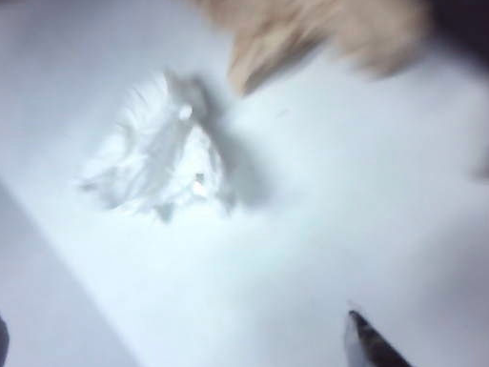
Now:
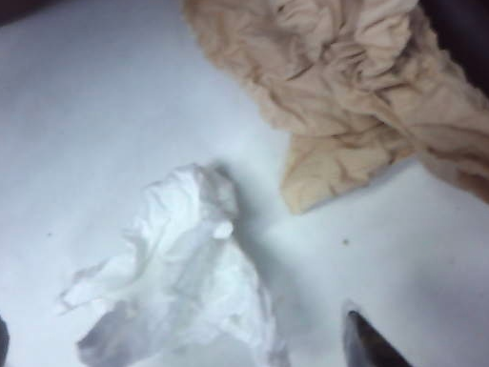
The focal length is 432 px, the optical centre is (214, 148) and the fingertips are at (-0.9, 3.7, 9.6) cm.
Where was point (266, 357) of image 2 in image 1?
[214, 195]
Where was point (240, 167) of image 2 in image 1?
[207, 77]
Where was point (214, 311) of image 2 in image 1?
[183, 172]
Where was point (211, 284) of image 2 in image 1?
[181, 155]
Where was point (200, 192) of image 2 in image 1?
[169, 84]
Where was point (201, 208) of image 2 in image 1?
[169, 96]
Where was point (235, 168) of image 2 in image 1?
[205, 79]
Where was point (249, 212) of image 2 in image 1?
[216, 110]
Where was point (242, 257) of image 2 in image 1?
[201, 133]
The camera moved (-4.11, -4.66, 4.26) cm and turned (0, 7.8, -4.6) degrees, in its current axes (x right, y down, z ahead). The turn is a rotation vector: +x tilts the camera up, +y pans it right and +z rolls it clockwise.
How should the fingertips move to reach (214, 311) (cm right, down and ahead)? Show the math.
Match in image 1: (183, 172)
Lens distortion: small
Without the rotation = (183, 172) rotated by (0, -7.8, 4.6) degrees = (121, 167)
Shift in y = 167 - 311 = -144 px
Pixels from centre = 167 - 148 = 19 px
Depth = (focal length * move down - pixels from centre * move ahead) / shift = (432 * (-4.66) - 19 * 4.26) / (-144) = (-2013.12 - 80.94) / (-144) = -2094.06 / (-144) = 14.5 cm
Right of the camera = (x - centre x) * depth / focal length = (214 - 214) * 14.5 / 432 = 0.0 cm
Down from the camera = (y - centre y) * depth / focal length = (311 - 148) * 14.5 / 432 = 5.5 cm
From the fingertips = (right, down, depth) - fingertips = (0.0, 5.5, 14.5) - (-0.9, 3.7, 9.6) = (0.9, 1.8, 4.9) cm
If I closed now, would that point be between the fingertips? no
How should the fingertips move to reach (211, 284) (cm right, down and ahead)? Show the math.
Match in image 1: (181, 155)
Lens distortion: small
Without the rotation = (181, 155) rotated by (0, -7.8, 4.6) degrees = (120, 150)
Shift in y = 150 - 284 = -134 px
Pixels from centre = 150 - 148 = 2 px
Depth = (focal length * move down - pixels from centre * move ahead) / shift = (432 * (-4.66) - 2 * 4.26) / (-134) = (-2013.12 - 8.52) / (-134) = -2021.64 / (-134) = 15.1 cm
Right of the camera = (x - centre x) * depth / focal length = (211 - 214) * 15.1 / 432 = -0.1 cm
Down from the camera = (y - centre y) * depth / focal length = (284 - 148) * 15.1 / 432 = 4.8 cm
From the fingertips = (right, down, depth) - fingertips = (-0.1, 4.8, 15.1) - (-0.9, 3.7, 9.6) = (0.8, 1.1, 5.5) cm
If I closed now, would that point be between the fingertips? no
